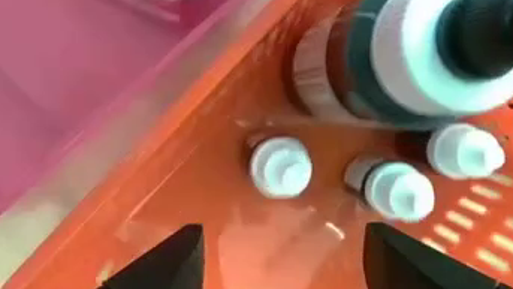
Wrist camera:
(1) Would advancing the gripper 0.02 m along its pointing direction carry the fingertips beyond the point level with the small white-capped bottle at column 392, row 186?
A: Yes
B: No
Solution: B
(2) Gripper needs clearance from the small white-capped bottle. Right or left?
A: left
B: right
Solution: A
